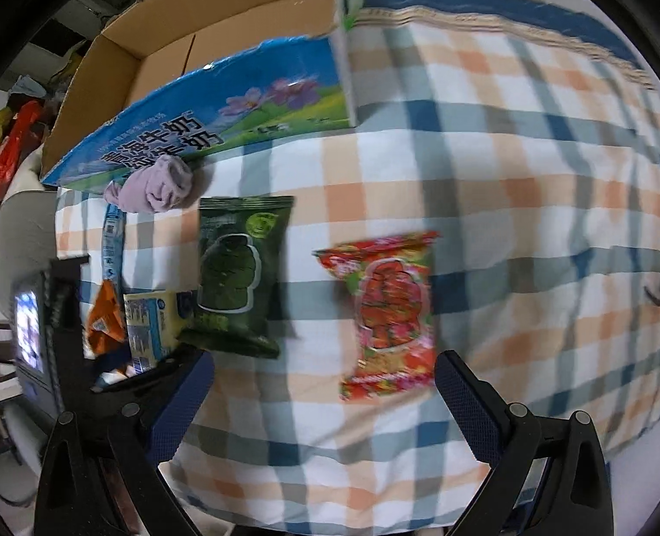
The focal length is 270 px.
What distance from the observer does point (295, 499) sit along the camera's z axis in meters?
0.179

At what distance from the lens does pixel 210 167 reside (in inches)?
7.25

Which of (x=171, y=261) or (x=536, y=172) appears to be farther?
(x=171, y=261)

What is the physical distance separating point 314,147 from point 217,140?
72mm

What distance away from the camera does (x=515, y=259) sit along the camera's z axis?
15.0 cm

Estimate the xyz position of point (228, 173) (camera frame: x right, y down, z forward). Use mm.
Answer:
(-75, -71, 181)

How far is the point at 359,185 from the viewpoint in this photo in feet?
0.544

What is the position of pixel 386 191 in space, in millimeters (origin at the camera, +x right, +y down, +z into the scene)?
(36, -49, 164)

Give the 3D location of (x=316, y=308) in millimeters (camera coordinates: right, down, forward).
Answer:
(-8, 26, 169)

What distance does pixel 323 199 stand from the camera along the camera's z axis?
16.9 centimetres

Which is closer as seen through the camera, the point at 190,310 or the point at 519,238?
the point at 519,238

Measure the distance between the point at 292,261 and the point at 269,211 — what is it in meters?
0.037

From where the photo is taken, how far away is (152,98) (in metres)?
0.100

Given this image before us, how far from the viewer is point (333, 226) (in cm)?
16.8

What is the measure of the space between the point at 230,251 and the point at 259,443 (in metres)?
0.154

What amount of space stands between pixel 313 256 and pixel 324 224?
22 millimetres

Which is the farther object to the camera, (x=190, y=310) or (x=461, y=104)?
(x=190, y=310)

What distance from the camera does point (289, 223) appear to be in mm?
172

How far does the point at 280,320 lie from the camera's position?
17.3cm

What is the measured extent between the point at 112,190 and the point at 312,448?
297 millimetres

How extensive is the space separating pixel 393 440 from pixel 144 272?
243 mm
